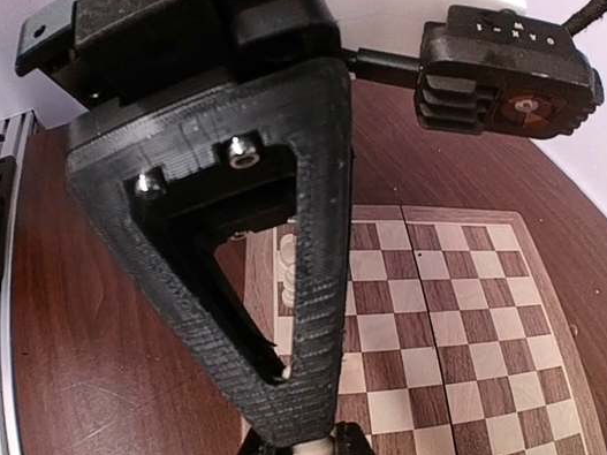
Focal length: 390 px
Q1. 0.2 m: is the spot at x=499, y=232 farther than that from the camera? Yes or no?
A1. Yes

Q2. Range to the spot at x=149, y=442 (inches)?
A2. About 9.2 in from the camera.

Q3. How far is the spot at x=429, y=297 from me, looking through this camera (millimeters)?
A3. 304 mm from the camera.

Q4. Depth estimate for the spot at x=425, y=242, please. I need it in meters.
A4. That's 0.343 m.

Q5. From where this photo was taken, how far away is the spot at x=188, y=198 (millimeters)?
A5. The depth is 84 mm.

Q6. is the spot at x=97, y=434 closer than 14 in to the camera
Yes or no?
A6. Yes

